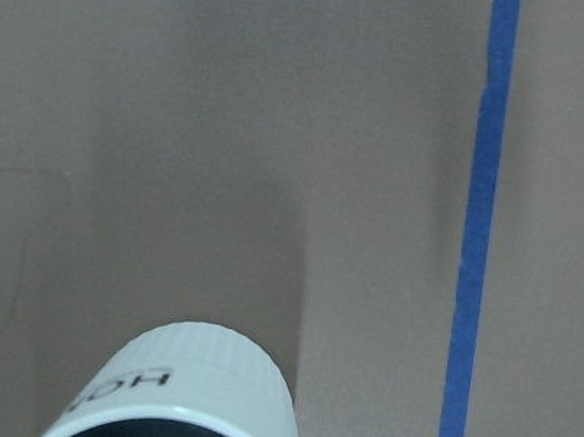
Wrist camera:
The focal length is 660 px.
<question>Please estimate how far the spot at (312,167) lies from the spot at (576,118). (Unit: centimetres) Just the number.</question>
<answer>8.8</answer>
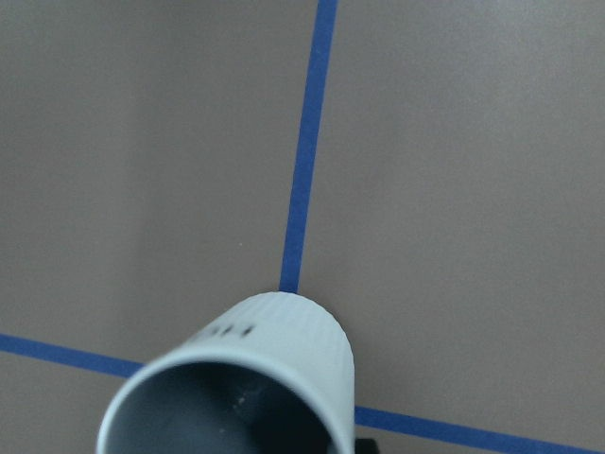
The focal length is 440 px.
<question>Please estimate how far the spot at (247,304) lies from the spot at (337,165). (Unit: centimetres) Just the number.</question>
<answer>8.4</answer>
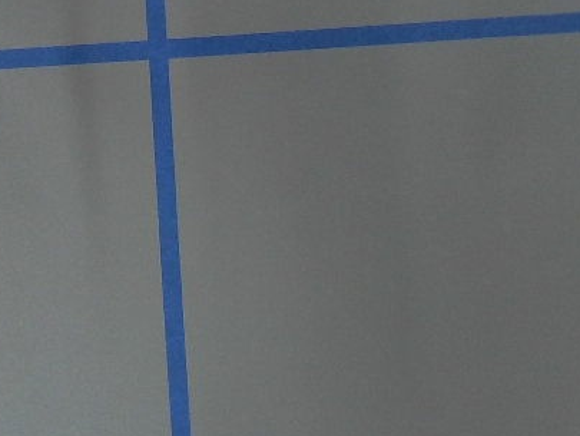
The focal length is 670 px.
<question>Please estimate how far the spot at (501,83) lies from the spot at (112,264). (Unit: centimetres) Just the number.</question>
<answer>22.0</answer>
